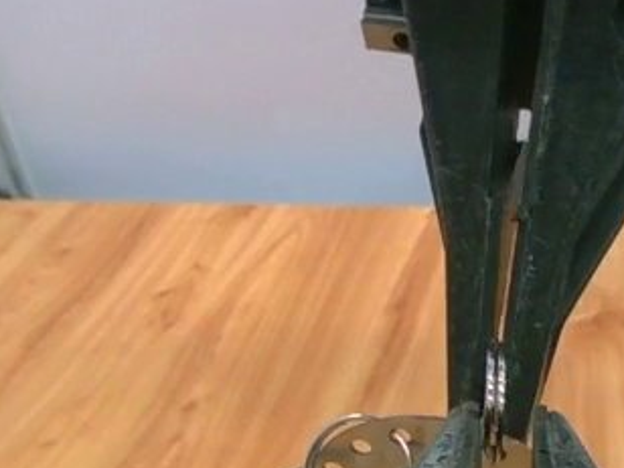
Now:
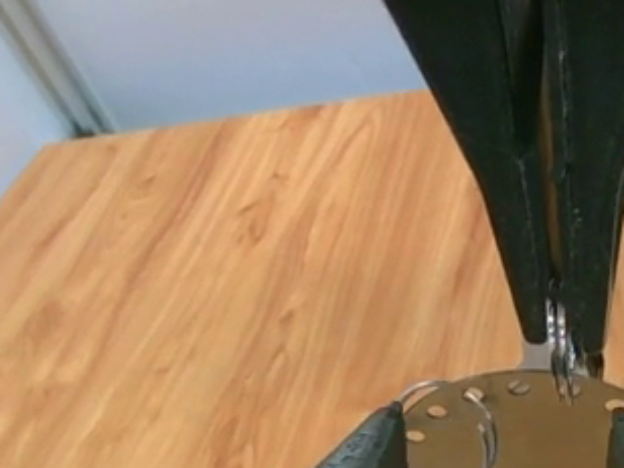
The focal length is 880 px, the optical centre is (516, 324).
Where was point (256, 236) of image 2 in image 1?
[168, 322]
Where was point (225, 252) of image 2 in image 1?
[134, 333]
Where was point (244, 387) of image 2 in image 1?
out of view
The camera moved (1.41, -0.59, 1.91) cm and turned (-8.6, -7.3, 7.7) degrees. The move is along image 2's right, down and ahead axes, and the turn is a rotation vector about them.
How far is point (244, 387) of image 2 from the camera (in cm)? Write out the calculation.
Same point in image 1: out of view, so can't triangulate
Estimated depth: about 51.7 cm
